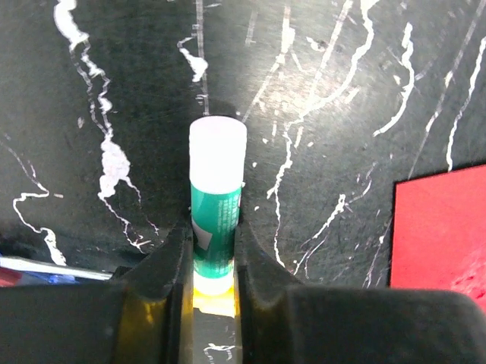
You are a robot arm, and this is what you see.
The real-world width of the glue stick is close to 18 millimeters.
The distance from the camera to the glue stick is 110 millimeters.
